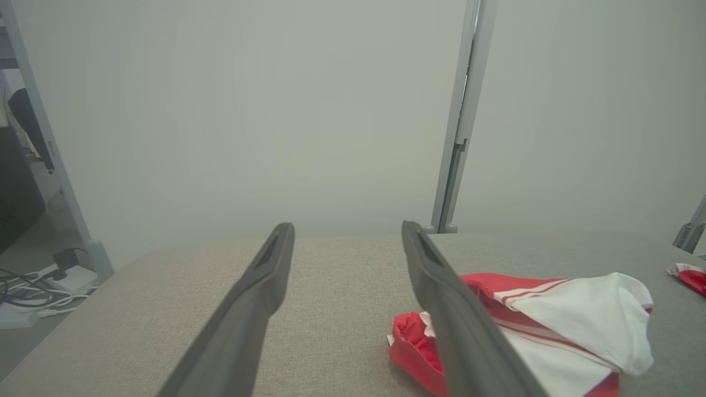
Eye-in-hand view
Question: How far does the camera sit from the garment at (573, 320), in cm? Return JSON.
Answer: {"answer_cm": 22.8}

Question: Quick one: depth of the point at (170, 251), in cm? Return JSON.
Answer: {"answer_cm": 47.6}

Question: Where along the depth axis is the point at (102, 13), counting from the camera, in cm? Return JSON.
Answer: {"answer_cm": 51.3}

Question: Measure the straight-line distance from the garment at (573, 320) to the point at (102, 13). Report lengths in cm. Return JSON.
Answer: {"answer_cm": 90.4}

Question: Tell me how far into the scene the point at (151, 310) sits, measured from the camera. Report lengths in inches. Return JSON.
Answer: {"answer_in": 12.8}

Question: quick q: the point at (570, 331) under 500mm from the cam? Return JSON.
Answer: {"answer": true}

